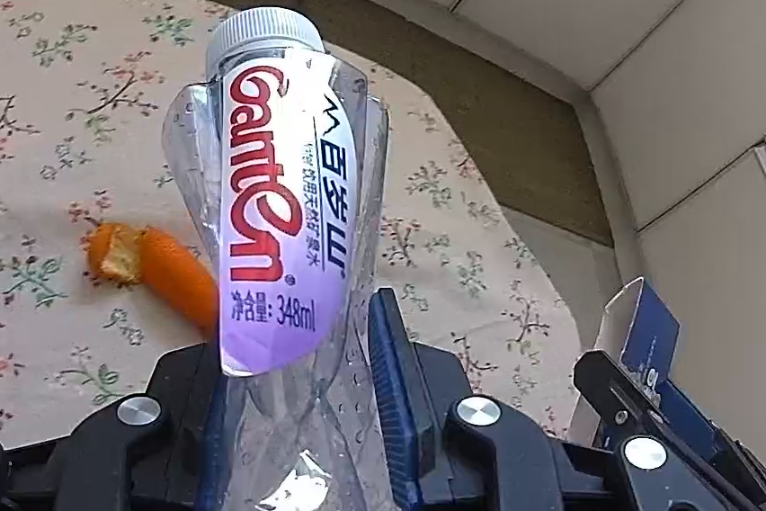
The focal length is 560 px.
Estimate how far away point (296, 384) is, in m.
0.09
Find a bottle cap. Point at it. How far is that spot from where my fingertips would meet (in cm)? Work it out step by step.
Where the fingertips would meet: at (311, 317), depth ≈ 13.1 cm
Bottle cap: at (240, 31), depth ≈ 12.2 cm
Ahead = object depth - fingertip depth = 12.2 - 13.1 = -0.9 cm
Right of the fingertips ≈ -1.6 cm
Down from the fingertips ≈ -6.7 cm
Straight-line distance = √(ahead² + right² + down²) = √((-0.9)² + (-1.6)² + (-6.7)²) = 6.9 cm
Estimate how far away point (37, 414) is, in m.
0.24
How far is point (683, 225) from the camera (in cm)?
81.2
